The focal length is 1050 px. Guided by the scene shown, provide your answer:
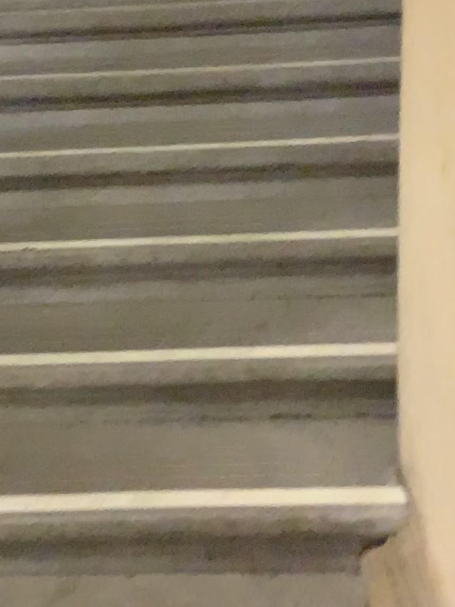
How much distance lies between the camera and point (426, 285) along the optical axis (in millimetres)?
1657

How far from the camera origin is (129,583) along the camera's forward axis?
2027 mm

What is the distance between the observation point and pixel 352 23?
325 cm

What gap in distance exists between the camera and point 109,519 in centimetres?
204

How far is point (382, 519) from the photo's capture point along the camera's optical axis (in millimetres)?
2075

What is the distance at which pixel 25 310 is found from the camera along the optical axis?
7.98 feet

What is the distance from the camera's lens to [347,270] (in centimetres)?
253

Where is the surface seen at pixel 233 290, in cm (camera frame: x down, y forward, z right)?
(-3, 249, 1)

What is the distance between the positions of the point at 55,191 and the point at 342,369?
93cm

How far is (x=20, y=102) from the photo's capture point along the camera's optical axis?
296cm

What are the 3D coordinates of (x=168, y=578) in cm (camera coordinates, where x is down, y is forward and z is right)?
(52, 204, -11)

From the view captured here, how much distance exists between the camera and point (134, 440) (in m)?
2.18

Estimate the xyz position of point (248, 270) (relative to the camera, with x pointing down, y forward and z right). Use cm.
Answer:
(-8, 252, 5)
